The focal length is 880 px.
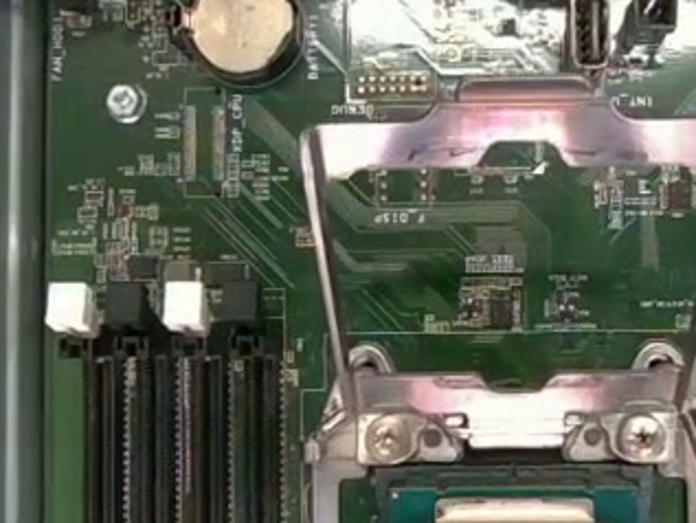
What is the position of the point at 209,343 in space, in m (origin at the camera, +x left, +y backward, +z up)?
(0.025, -0.166, -0.015)

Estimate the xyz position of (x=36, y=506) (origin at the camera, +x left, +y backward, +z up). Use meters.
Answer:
(0.058, -0.172, -0.046)

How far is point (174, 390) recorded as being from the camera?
16.9 cm

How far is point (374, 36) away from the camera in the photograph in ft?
0.561

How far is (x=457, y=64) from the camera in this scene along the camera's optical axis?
16.8 centimetres

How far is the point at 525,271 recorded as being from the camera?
6.44 inches

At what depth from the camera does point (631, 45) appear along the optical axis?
16.3 cm

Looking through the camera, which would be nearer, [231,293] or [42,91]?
[231,293]

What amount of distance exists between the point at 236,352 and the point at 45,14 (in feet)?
0.253

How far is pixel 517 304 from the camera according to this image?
163 millimetres

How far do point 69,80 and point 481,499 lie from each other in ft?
0.371

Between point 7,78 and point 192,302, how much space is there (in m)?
0.057

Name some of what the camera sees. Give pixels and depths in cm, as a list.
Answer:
- cpu cover [528, 139]: 16.3 cm
- coin battery [247, 23]: 16.9 cm

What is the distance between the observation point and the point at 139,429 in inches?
6.69

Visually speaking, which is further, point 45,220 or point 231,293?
point 45,220

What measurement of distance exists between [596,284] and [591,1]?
2.04 inches

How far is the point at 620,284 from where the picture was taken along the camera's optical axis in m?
0.161
